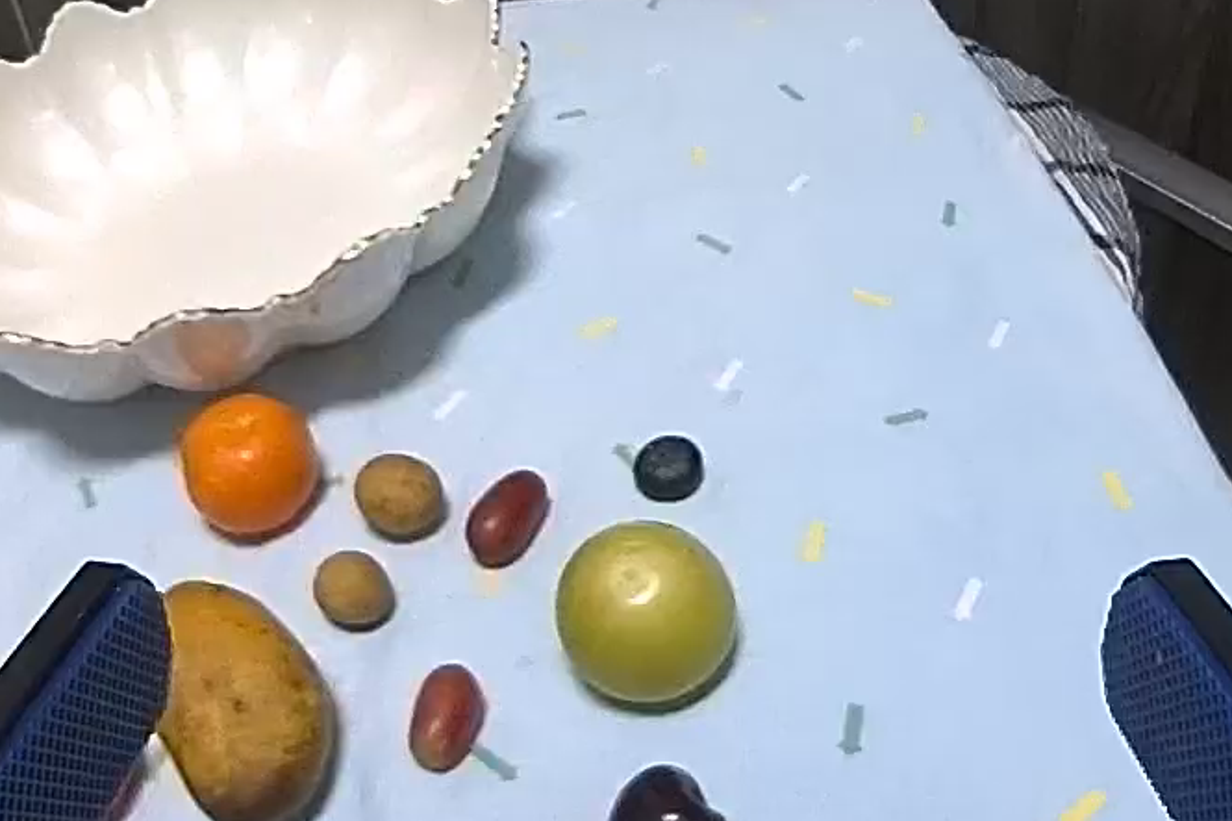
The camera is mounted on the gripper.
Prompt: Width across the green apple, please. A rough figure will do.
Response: Close to 5 cm.

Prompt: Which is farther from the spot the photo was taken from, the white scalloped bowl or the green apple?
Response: Looks like the white scalloped bowl.

